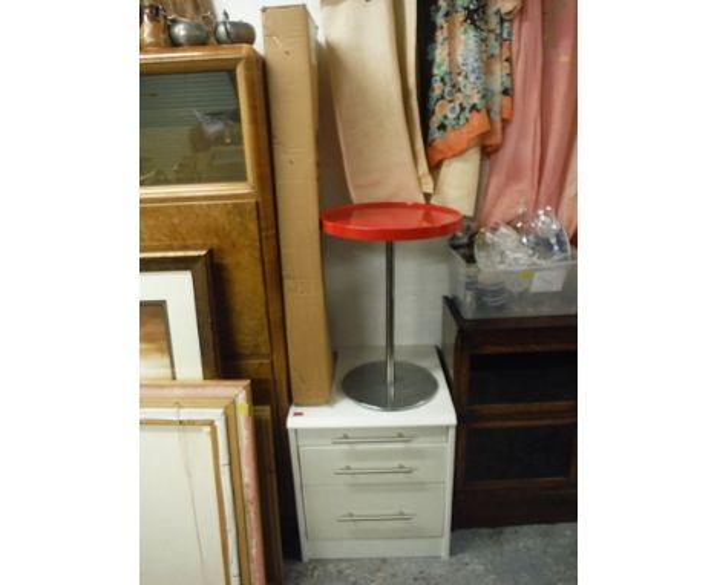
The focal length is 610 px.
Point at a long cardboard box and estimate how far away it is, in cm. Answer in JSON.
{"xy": [299, 195], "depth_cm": 155.7}
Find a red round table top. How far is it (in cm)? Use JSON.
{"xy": [389, 221], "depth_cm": 165.1}
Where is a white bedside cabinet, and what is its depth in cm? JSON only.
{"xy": [374, 470], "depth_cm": 171.4}
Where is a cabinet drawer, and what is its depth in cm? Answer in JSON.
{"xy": [371, 437], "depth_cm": 168.2}
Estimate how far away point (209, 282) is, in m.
1.562
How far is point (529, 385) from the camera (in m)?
1.778
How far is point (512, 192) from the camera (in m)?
1.858
